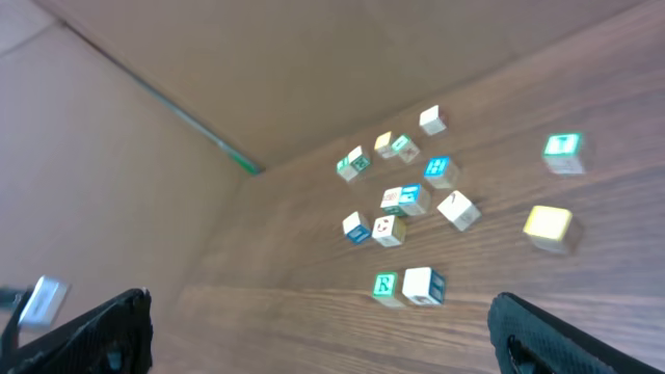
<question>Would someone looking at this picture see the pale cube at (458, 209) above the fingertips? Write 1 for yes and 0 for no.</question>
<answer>1.</answer>
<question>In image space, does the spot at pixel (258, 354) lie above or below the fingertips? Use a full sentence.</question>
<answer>In the image, the spot at pixel (258, 354) is below the fingertips.</answer>
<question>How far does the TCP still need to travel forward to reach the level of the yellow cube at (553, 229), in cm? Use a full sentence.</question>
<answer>The gripper's remaining advance to be level with the yellow cube at (553, 229) is 17.8cm.</answer>
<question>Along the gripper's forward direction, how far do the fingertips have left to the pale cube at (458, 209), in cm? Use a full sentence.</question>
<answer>The forward distance from the fingertips along the gripper's axis to the pale cube at (458, 209) is 26.3cm.</answer>
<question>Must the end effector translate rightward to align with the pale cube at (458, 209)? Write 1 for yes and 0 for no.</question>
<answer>1</answer>
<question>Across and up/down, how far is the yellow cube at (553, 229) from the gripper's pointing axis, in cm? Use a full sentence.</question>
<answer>The alignment correction needed for the yellow cube at (553, 229) in the gripper's frame is 19.3cm right and 8.4cm down.</answer>
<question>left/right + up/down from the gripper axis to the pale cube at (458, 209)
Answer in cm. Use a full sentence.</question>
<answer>The alignment correction needed for the pale cube at (458, 209) in the end effector's frame is 14.4cm right and 11.1cm down.</answer>
